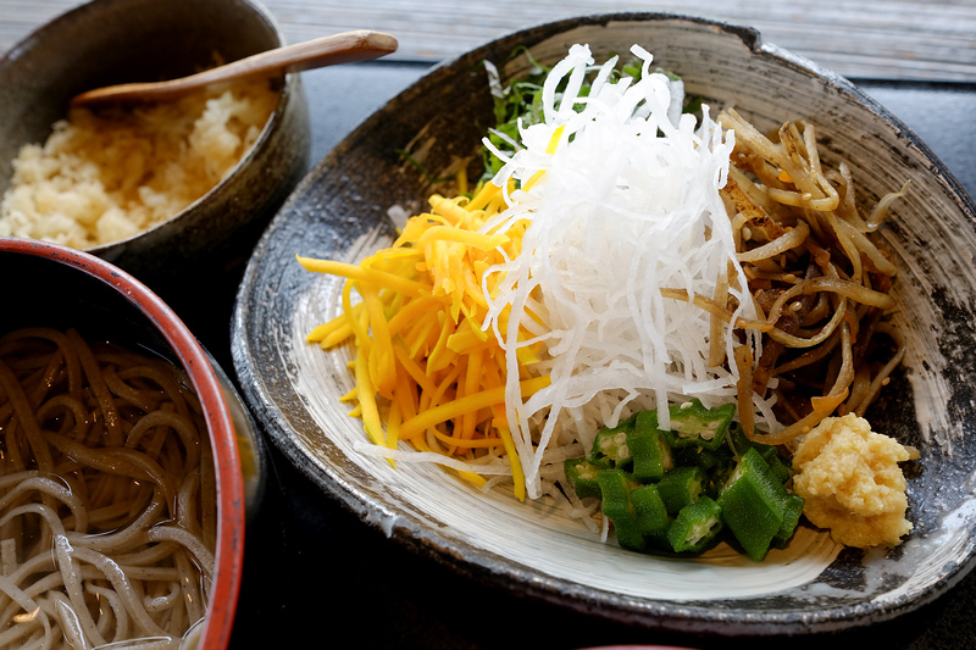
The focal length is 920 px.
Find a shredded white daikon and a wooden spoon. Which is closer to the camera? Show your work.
Shredded white daikon: pixel (611, 257), depth ≈ 21.2 cm
Wooden spoon: pixel (251, 68), depth ≈ 26.4 cm
Compare the depths: 21.2 < 26.4
Closer to the camera: shredded white daikon
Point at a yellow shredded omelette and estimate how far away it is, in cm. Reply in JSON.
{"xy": [432, 334], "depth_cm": 22.0}
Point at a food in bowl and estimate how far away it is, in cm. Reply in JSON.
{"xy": [621, 300], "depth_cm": 21.2}
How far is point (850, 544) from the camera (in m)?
0.19
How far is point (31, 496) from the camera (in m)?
0.20
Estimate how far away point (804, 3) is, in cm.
31.7
